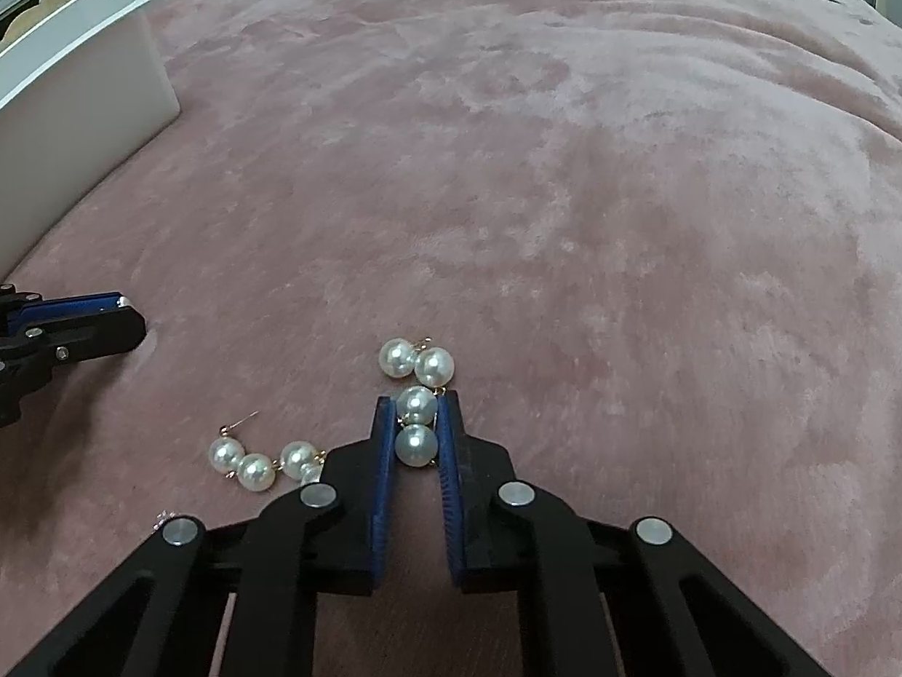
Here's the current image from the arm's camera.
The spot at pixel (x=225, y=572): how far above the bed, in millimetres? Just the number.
47

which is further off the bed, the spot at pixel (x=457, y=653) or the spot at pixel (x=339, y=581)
spot at pixel (x=339, y=581)

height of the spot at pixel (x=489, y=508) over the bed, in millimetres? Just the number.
30

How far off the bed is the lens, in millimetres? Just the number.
119

